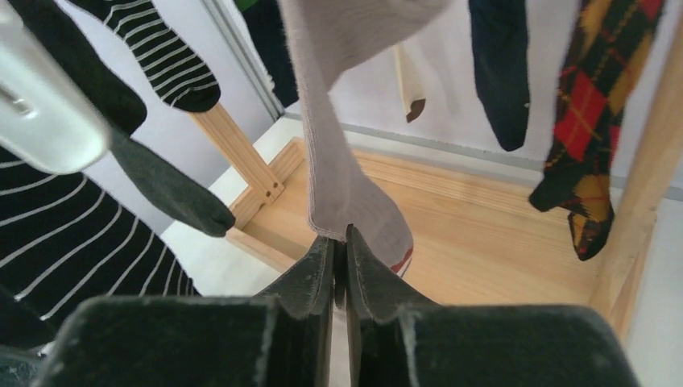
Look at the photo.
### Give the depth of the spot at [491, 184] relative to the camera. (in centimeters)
46.5 centimeters.

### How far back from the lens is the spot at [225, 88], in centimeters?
81.0 centimeters.

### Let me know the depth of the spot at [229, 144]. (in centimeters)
56.1 centimeters.

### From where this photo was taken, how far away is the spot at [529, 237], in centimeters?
43.8 centimeters.

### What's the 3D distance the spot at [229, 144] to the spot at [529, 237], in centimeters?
45.9 centimeters.

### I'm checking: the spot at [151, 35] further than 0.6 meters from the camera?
No.

